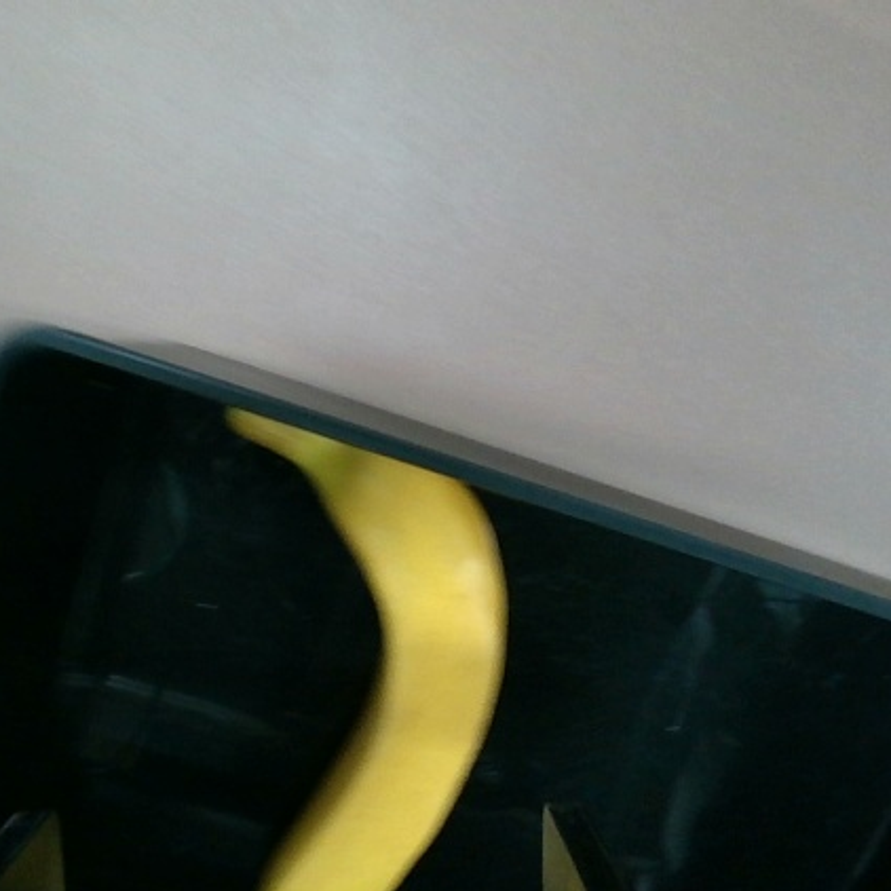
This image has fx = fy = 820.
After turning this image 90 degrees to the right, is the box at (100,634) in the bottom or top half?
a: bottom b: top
b
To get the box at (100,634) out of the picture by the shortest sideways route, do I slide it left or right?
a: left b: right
a
